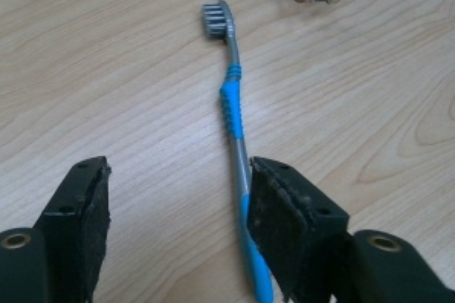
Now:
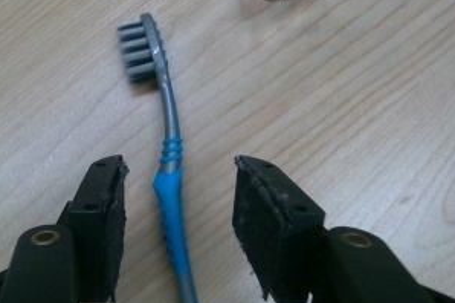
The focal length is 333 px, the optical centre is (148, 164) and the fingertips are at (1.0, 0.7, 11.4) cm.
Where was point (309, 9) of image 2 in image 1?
[325, 17]
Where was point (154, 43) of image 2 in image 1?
[227, 13]
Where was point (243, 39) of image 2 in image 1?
[281, 27]
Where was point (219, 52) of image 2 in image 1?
[265, 31]
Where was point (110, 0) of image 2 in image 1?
out of view
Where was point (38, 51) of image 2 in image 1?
[146, 14]
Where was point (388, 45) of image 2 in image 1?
[376, 42]
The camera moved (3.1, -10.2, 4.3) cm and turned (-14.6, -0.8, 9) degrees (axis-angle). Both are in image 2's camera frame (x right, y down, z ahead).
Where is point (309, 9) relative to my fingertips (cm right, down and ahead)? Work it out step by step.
Same point in image 1: (325, 17)
Lens distortion: small
Corrected for the turn = (325, 17) rotated by (14.6, 0.8, -9) degrees = (326, -136)
Shift in y = -136 - 9 = -145 px
Pixels from centre = -136 - 164 = -300 px
Depth = (focal length * move down - pixels from centre * move ahead) / shift = (333 * (-10.2) - (-300) * 4.3) / (-145) = (-3396.6 - (-1290)) / (-145) = -2106.6 / (-145) = 14.5 cm
Right of the camera = (x - centre x) * depth / focal length = (309 - 148) * 14.5 / 333 = 7.0 cm
Down from the camera = (y - centre y) * depth / focal length = (9 - 164) * 14.5 / 333 = -6.7 cm
Offset = (right, down, depth) - fingertips = (7.0, -6.7, 14.5) - (1.0, 0.7, 11.4) = (6.0, -7.4, 3.1) cm
If I closed now, would that point be between the fingertips? no
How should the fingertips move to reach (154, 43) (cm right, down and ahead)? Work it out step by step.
Same point in image 1: (227, 13)
Lens distortion: small
Corrected for the turn = (227, 13) rotated by (14.6, 0.8, -9) degrees = (210, -120)
Shift in y = -120 - 43 = -163 px
Pixels from centre = -120 - 164 = -284 px
Depth = (focal length * move down - pixels from centre * move ahead) / shift = (333 * (-10.2) - (-284) * 4.3) / (-163) = (-3396.6 - (-1221.2)) / (-163) = -2175.4 / (-163) = 13.3 cm
Right of the camera = (x - centre x) * depth / focal length = (154 - 148) * 13.3 / 333 = 0.2 cm
Down from the camera = (y - centre y) * depth / focal length = (43 - 164) * 13.3 / 333 = -4.8 cm
Offset = (right, down, depth) - fingertips = (0.2, -4.8, 13.3) - (1.0, 0.7, 11.4) = (-0.8, -5.5, 1.9) cm
If I closed now, would that point be between the fingertips? no
